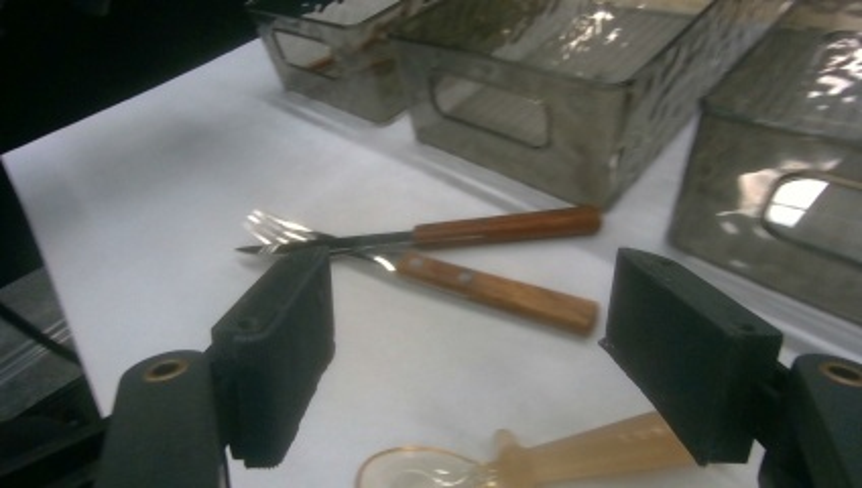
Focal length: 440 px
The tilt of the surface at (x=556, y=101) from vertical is 1°.
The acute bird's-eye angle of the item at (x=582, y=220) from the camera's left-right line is 3°.
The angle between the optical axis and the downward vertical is 44°.
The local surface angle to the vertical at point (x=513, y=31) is 10°.
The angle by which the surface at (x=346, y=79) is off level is 89°.
